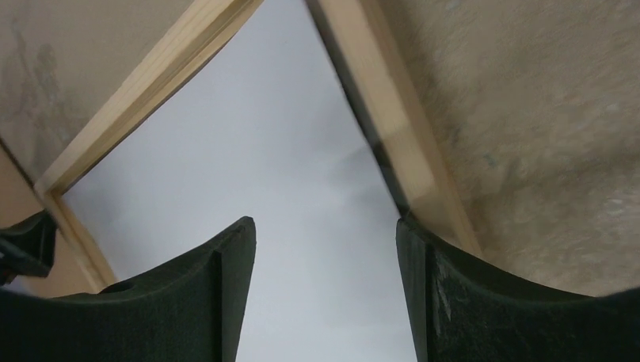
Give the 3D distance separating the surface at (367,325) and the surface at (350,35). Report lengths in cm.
16.8

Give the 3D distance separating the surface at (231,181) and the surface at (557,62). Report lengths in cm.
18.9

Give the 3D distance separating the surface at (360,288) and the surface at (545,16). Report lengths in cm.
16.0

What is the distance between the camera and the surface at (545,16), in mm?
117

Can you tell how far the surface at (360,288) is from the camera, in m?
0.206

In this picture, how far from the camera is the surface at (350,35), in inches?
5.5

